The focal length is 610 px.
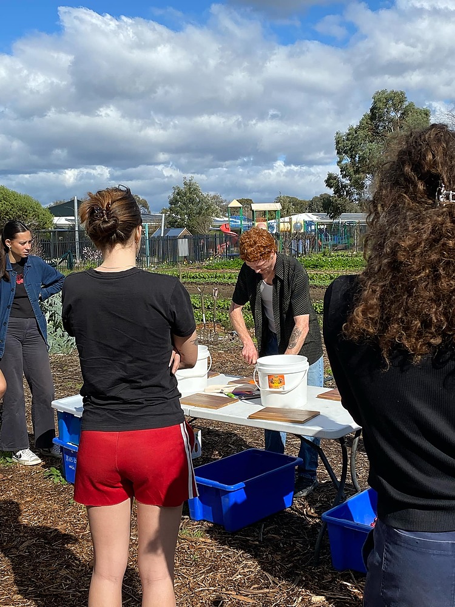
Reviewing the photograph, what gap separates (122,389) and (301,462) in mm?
2143

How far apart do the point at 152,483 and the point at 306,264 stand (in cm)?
2663

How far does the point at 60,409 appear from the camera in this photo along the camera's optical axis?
4.40 m

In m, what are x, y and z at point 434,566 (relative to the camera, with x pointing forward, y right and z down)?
(1.33, 0.45, 0.57)

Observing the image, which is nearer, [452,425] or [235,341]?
[452,425]

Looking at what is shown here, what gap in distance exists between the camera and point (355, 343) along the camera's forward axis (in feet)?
4.55

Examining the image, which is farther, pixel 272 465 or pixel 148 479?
pixel 272 465

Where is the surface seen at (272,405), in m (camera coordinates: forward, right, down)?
(3.67, 0.27, 0.61)

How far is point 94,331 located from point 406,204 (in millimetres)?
1275

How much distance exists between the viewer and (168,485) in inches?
86.9

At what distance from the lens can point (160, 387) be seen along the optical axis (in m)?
2.26

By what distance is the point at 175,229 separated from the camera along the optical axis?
5159 cm

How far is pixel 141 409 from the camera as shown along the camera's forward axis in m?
2.21

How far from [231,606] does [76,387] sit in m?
4.55

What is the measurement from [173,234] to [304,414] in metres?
47.7

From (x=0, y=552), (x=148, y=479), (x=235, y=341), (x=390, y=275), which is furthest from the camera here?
(x=235, y=341)

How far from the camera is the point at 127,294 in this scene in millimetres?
2148

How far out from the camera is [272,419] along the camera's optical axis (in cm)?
339

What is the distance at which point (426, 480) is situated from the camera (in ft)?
4.35

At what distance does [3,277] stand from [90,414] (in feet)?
9.71

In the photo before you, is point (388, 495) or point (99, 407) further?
point (99, 407)

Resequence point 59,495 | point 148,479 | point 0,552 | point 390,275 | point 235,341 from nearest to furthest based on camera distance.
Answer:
point 390,275, point 148,479, point 0,552, point 59,495, point 235,341

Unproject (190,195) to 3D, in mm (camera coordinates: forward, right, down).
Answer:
(62562, -3743, -10981)
